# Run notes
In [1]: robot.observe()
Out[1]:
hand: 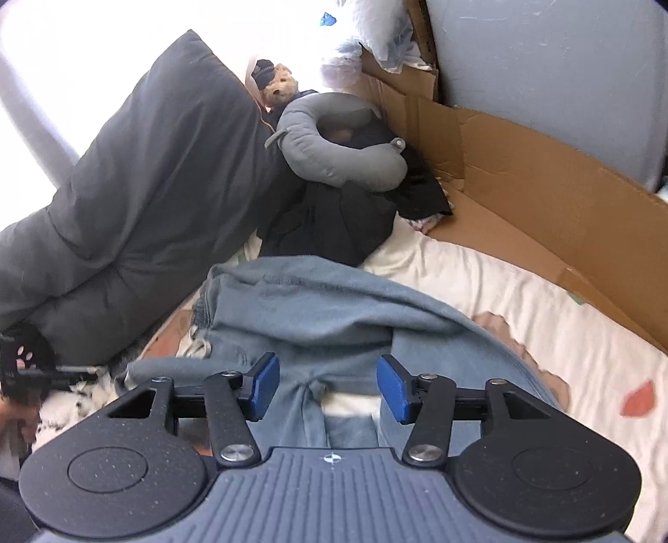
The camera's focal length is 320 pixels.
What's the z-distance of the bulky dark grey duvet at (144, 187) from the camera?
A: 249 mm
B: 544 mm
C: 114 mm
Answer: B
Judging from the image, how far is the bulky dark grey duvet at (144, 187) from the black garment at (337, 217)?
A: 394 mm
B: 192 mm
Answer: A
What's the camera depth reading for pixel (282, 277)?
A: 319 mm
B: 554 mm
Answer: B
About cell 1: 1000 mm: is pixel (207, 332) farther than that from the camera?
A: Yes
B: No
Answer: B
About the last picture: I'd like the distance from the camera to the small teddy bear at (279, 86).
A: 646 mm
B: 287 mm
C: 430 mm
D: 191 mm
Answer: A
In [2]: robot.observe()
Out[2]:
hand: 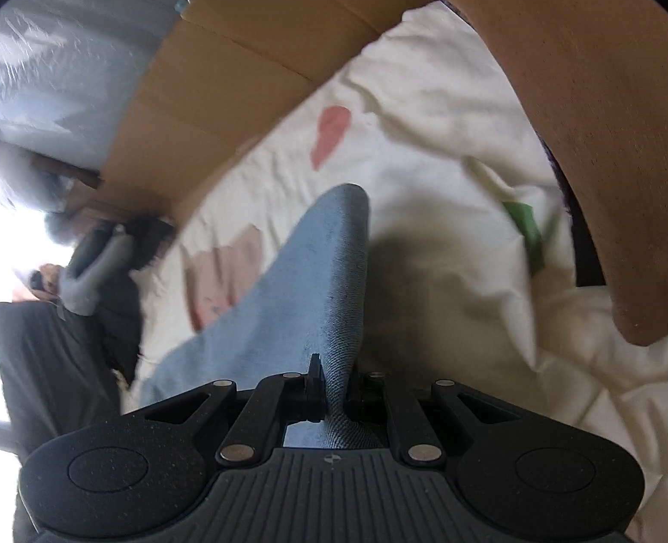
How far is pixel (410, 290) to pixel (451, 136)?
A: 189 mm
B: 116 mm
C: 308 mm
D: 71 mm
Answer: B
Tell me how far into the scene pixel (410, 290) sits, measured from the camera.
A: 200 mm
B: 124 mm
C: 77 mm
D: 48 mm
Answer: A
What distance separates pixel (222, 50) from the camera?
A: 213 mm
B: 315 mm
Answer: B
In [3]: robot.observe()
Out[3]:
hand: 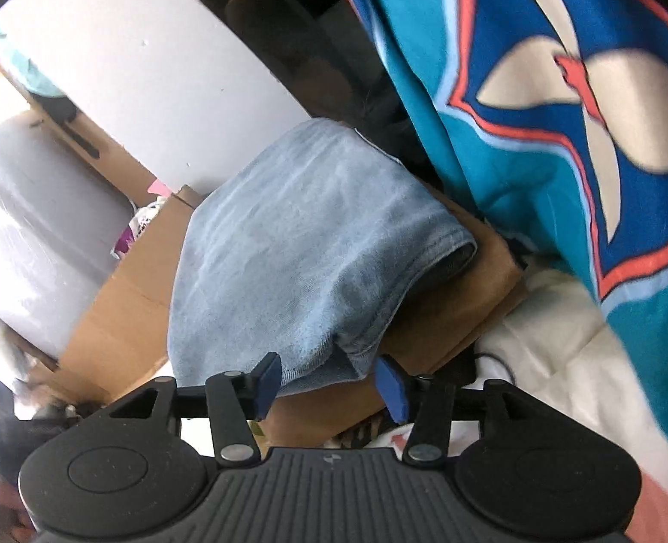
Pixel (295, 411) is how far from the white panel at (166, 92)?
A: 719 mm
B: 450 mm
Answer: B
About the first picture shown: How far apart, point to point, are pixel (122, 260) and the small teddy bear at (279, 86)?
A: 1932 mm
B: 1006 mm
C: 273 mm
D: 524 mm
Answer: D
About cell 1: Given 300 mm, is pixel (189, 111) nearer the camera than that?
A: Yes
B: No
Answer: B
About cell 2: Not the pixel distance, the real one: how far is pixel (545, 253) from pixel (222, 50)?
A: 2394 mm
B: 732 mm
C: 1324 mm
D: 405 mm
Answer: D
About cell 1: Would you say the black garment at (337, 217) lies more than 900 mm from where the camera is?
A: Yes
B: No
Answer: B
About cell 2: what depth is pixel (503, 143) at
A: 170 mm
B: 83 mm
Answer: A
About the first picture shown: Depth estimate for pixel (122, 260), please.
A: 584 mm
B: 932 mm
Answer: A
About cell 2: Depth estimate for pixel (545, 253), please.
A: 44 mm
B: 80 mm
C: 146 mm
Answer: C
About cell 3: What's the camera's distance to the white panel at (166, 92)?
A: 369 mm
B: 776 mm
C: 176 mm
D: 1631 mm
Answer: A
